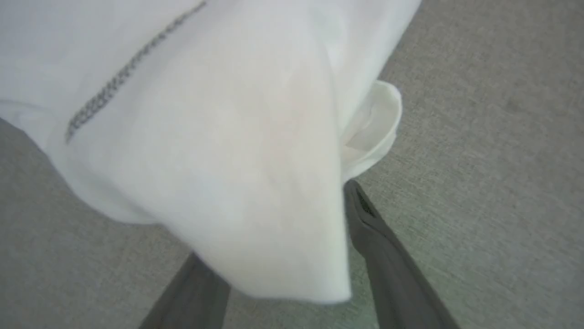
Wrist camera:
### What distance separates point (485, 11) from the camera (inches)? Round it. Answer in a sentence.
Point (485, 11) is at a depth of 4 in.

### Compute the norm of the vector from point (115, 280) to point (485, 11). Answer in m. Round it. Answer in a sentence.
The distance of point (115, 280) from point (485, 11) is about 0.21 m.

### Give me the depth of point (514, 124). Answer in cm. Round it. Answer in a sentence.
Point (514, 124) sits 10 cm from the camera.

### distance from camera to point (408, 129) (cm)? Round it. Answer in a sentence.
The depth of point (408, 129) is 10 cm.

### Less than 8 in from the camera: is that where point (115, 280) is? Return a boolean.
True

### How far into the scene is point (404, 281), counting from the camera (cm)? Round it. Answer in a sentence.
Point (404, 281) has a depth from the camera of 6 cm.

